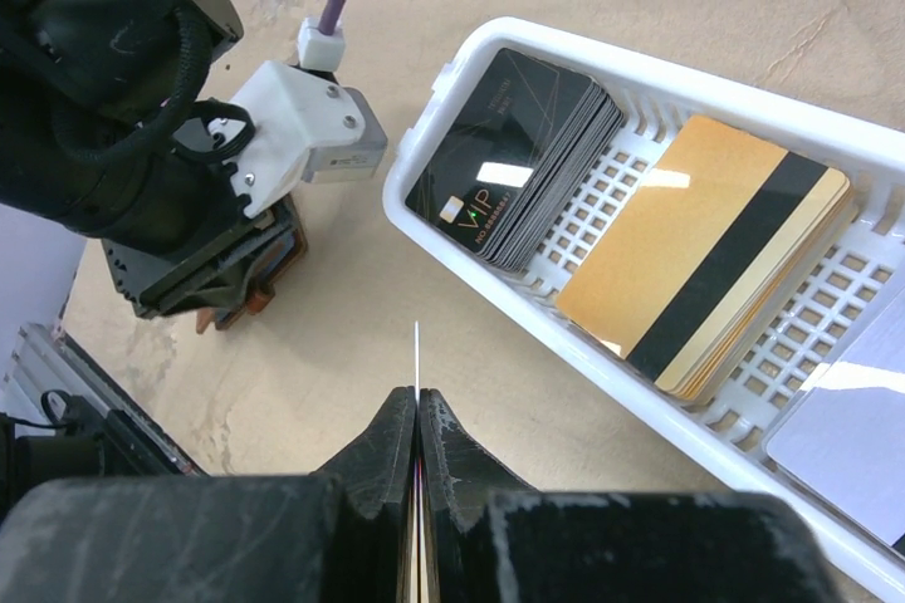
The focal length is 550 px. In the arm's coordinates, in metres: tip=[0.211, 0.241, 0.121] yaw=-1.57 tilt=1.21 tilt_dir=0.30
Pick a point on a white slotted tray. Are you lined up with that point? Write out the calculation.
White slotted tray: at (895, 163)
Spot straight below the gripper: (581, 429)
Gap right in the picture ≈ 0.115 m
Gap up in the picture ≈ 0.065 m
Picture right, in the arm's axes = (cos(yaw), sin(yaw)) = (cos(-1.57), sin(-1.57)) = (0.001, -1.000)
Picture up, in the arm's axes = (-sin(yaw), cos(yaw)) = (1.000, 0.001)
Move = gap right · picture right + gap up · picture up = 0.115 · (0.001, -1.000) + 0.065 · (1.000, 0.001) = (0.065, -0.115) m
Goal = tip + move = (0.211, 0.241) + (0.065, -0.115) = (0.276, 0.126) m
Length of the move = √(0.065² + (-0.115)²) = 0.132 m
Lined up (within 0.02 m)? 0.132 ≥ 0.02, so no
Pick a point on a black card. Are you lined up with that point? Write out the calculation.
Black card: at (510, 122)
Spot straight below the gripper: (581, 429)
Gap right in the picture ≈ -0.004 m
Gap up in the picture ≈ 0.130 m
Picture right, in the arm's axes = (cos(yaw), sin(yaw)) = (cos(-1.57), sin(-1.57)) = (0.001, -1.000)
Picture up, in the arm's axes = (-sin(yaw), cos(yaw)) = (1.000, 0.001)
Move = gap right · picture right + gap up · picture up = -0.004 · (0.001, -1.000) + 0.130 · (1.000, 0.001) = (0.130, 0.004) m
Goal = tip + move = (0.211, 0.241) + (0.130, 0.004) = (0.341, 0.245) m
Length of the move = √(0.130² + 0.004²) = 0.130 m
Lined up (within 0.02 m)? 0.130 ≥ 0.02, so no
